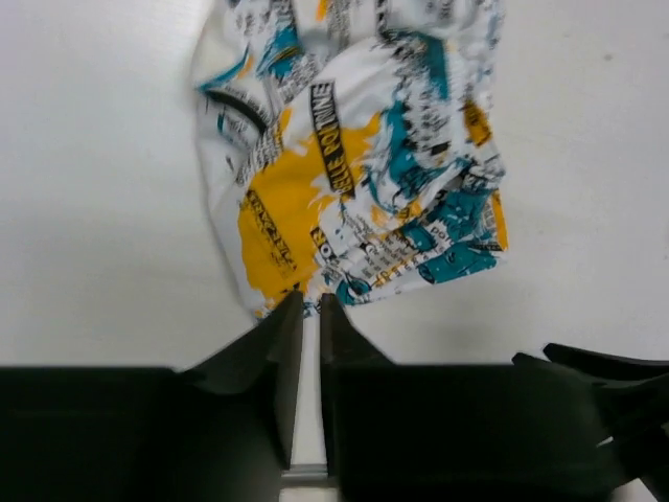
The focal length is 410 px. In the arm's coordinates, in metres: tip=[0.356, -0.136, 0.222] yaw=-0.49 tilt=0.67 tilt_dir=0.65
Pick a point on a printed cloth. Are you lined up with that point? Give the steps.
Printed cloth: pixel (353, 167)
Going straight down, the gripper lands at: (248, 216)
Gap right in the image ≈ 0.079 m
Gap up in the image ≈ 0.034 m
Image right, in the arm's axes = (cos(yaw), sin(yaw)) = (cos(-0.49), sin(-0.49)) = (0.882, -0.471)
Image up, in the arm's axes = (-sin(yaw), cos(yaw)) = (0.471, 0.882)
Move = gap right × image right + gap up × image up = 0.079 × (0.882, -0.471) + 0.034 × (0.471, 0.882) = (0.086, -0.007) m
New position = tip + move = (0.356, -0.136) + (0.086, -0.007) = (0.442, -0.143) m
Distance to move = √(0.086² + (-0.007)²) = 0.086 m
Lined up (within 0.02 m)? 0.086 ≥ 0.02, so no
